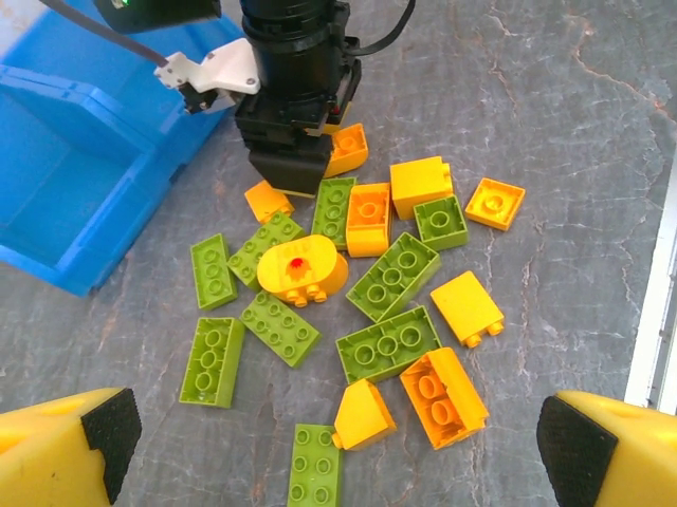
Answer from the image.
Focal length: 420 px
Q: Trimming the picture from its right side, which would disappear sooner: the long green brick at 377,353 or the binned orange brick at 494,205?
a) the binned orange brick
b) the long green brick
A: a) the binned orange brick
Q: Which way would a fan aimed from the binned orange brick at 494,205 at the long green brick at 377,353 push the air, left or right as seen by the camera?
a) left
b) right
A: a) left
